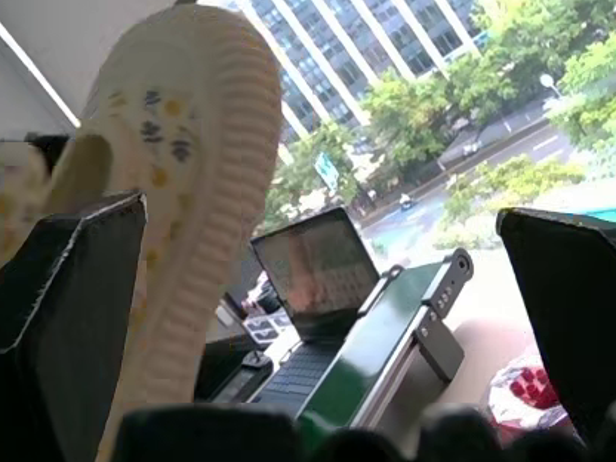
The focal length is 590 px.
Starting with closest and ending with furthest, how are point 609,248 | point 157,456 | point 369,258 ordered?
point 157,456 → point 609,248 → point 369,258

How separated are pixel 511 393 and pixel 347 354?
0.609ft

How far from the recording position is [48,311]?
0.063m

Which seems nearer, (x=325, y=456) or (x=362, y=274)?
(x=325, y=456)

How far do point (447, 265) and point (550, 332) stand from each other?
56.5 cm

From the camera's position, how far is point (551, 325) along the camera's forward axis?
0.092 metres

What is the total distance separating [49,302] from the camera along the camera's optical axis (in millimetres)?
64

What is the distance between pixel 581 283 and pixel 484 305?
0.643 metres

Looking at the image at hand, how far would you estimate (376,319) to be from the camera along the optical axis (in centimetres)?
64.0

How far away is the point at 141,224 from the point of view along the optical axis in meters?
0.105

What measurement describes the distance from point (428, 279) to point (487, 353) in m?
0.096

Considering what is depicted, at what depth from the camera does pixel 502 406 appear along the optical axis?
46.9 centimetres

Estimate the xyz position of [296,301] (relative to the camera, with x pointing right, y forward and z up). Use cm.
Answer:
(-1.9, 103.0, -12.2)

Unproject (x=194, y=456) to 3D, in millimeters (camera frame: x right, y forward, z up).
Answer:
(-9, 45, -17)

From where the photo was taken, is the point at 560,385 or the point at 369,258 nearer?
the point at 560,385

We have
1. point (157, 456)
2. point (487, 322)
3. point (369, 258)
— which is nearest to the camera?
point (157, 456)

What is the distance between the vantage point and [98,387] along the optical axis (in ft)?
0.253

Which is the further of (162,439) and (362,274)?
(362,274)

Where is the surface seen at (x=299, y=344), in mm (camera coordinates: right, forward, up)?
(-15, 1039, -197)

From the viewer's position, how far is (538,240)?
9.4 cm

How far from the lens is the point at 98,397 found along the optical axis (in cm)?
7.7

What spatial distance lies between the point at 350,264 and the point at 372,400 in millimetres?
415
